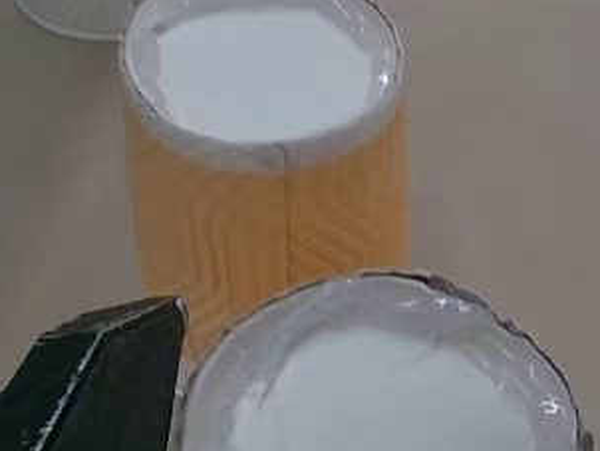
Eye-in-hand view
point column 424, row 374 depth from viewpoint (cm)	10.8
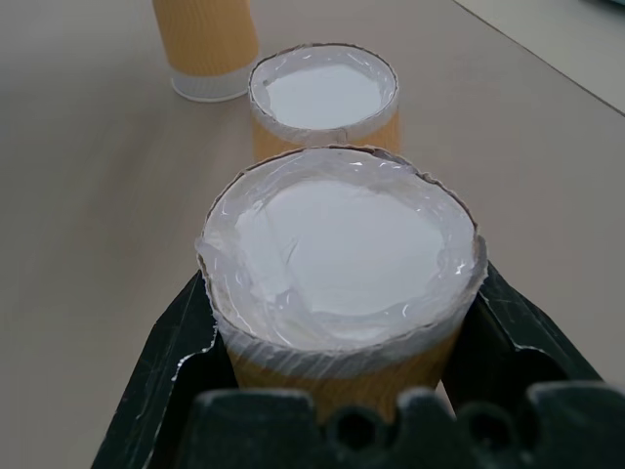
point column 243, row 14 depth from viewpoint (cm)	24.5
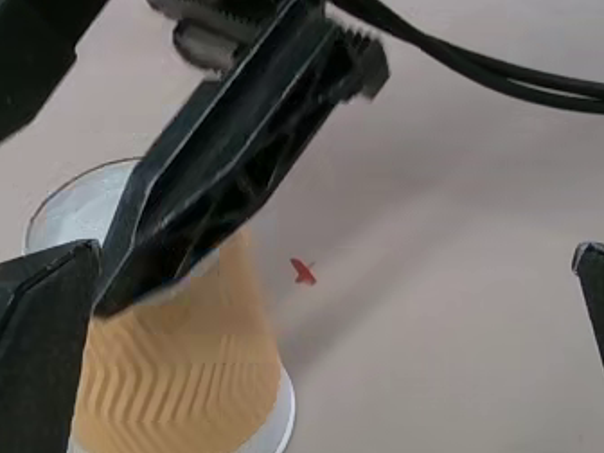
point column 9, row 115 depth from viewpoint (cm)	18.2
